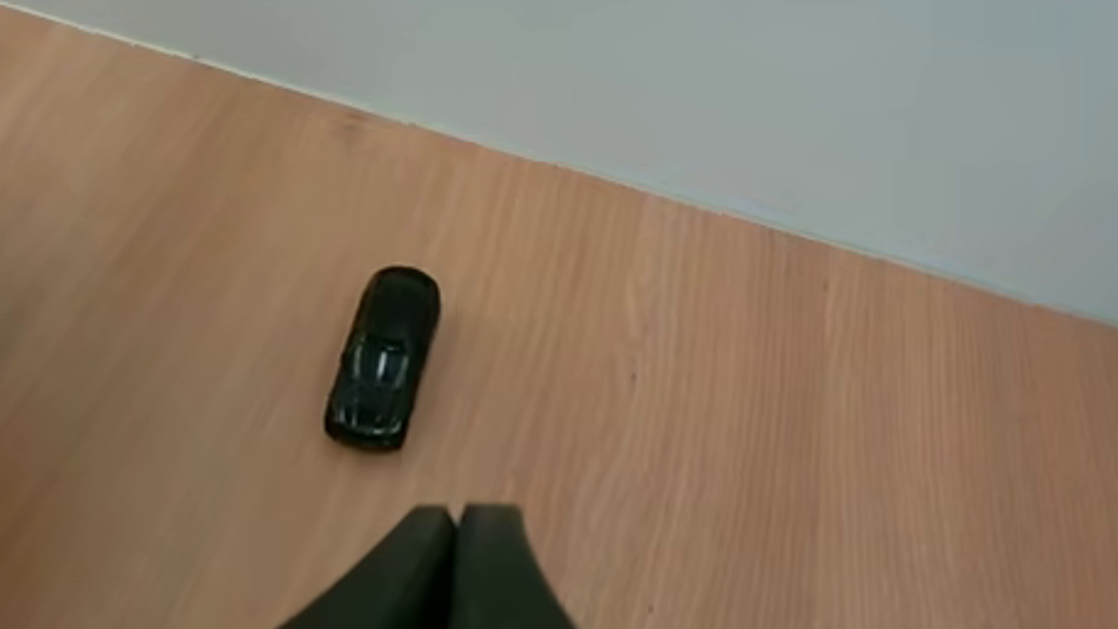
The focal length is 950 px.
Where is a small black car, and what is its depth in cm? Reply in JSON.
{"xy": [377, 375], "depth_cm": 31.2}
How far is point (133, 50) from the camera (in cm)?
40.6
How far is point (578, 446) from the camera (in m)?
0.329
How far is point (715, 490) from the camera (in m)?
0.328
